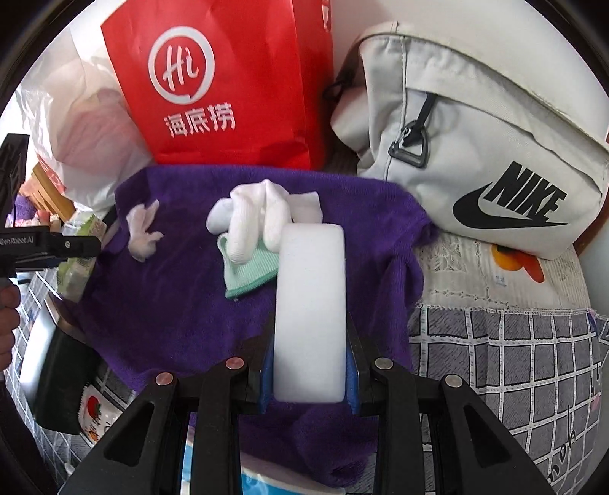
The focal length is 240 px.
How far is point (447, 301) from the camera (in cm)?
16.1
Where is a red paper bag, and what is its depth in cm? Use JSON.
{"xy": [236, 84], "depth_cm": 14.9}
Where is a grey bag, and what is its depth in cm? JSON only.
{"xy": [475, 152], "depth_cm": 13.1}
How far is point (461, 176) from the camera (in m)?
0.148
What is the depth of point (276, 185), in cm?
16.4
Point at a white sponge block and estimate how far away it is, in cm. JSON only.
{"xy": [310, 312], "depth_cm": 9.9}
